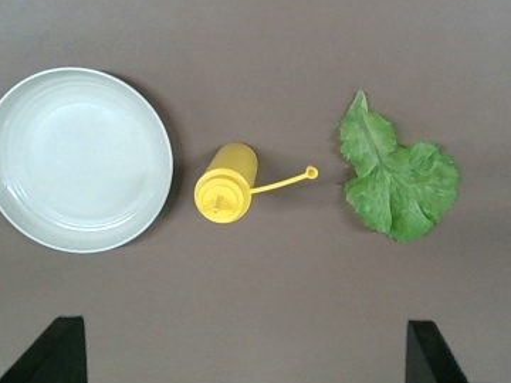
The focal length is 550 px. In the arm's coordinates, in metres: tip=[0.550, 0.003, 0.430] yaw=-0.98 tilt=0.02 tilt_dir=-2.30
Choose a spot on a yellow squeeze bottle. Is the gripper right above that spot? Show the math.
Yellow squeeze bottle: at (224, 189)
Spot straight below the gripper: (271, 136)
Gap right in the picture ≈ -0.037 m
Gap up in the picture ≈ -0.022 m
Picture right, in the arm's axes = (cos(yaw), sin(yaw)) = (cos(-0.98), sin(-0.98)) = (0.557, -0.830)
Picture up, in the arm's axes = (-sin(yaw), cos(yaw)) = (0.830, 0.557)
Move = gap right × picture right + gap up × picture up = -0.037 × (0.557, -0.830) + (-0.022) × (0.830, 0.557) = (-0.039, 0.018) m
Goal = tip + move = (0.550, 0.003) + (-0.039, 0.018) = (0.511, 0.021) m
Distance to move = √((-0.039)² + 0.018²) = 0.043 m
Lined up (within 0.02 m)? 0.043 ≥ 0.02, so no
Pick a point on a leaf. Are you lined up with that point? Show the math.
Leaf: at (402, 189)
Spot straight below the gripper: (271, 136)
Gap right in the picture ≈ 0.139 m
Gap up in the picture ≈ -0.057 m
Picture right, in the arm's axes = (cos(yaw), sin(yaw)) = (cos(-0.98), sin(-0.98)) = (0.557, -0.830)
Picture up, in the arm's axes = (-sin(yaw), cos(yaw)) = (0.830, 0.557)
Move = gap right × picture right + gap up × picture up = 0.139 × (0.557, -0.830) + (-0.057) × (0.830, 0.557) = (0.030, -0.147) m
Goal = tip + move = (0.550, 0.003) + (0.030, -0.147) = (0.580, -0.144) m
Distance to move = √(0.030² + (-0.147)²) = 0.150 m
Lined up (within 0.02 m)? 0.150 ≥ 0.02, so no
